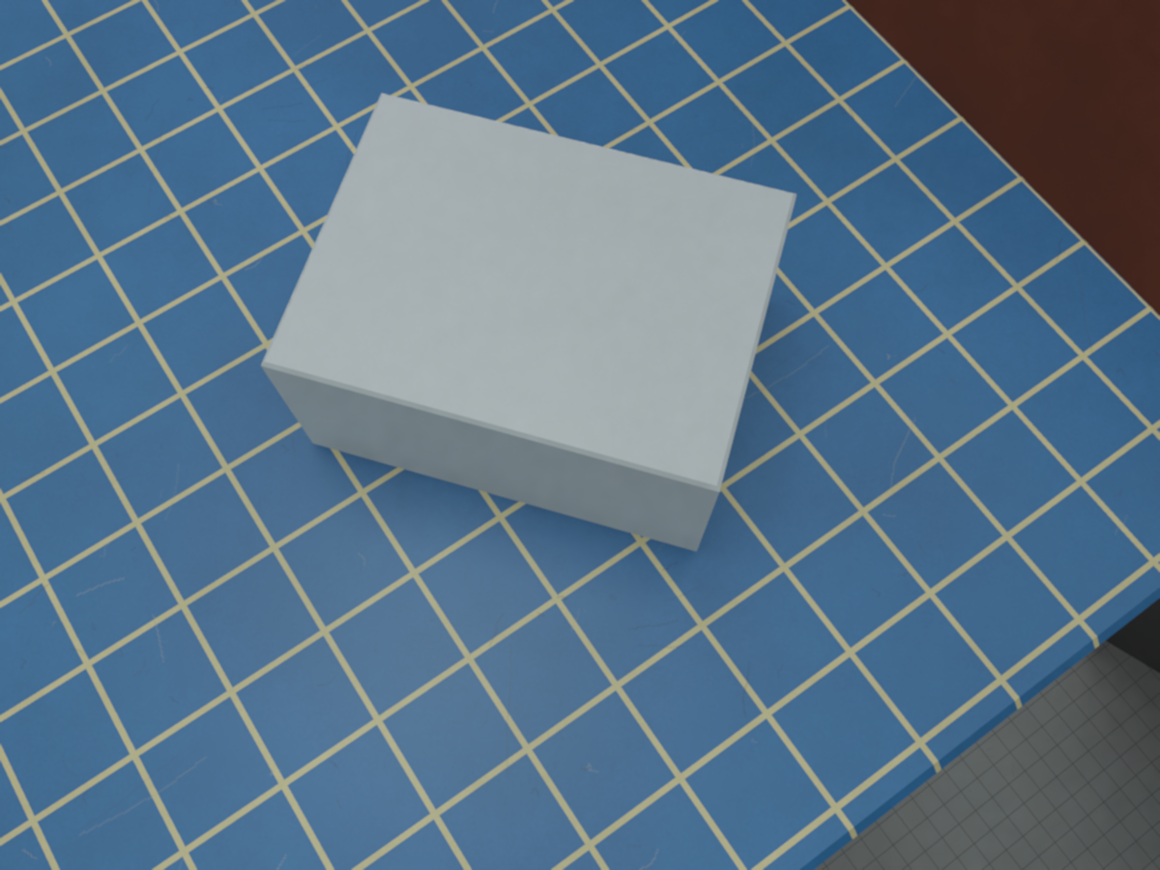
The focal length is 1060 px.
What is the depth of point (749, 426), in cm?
25.4
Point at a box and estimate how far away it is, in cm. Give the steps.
Position in the image: (533, 318)
Edges: (308, 257), (749, 373)
Apparent span = sqrt((749 - 308)^2 + (373 - 257)^2) = 456 px
Physical span ≈ 9.3 cm
Distance = focal length * physical span / apparent span = 1060 * 9.3 / 456 = 21.6 cm
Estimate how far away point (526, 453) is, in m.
0.214
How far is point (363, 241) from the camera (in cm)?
22.1
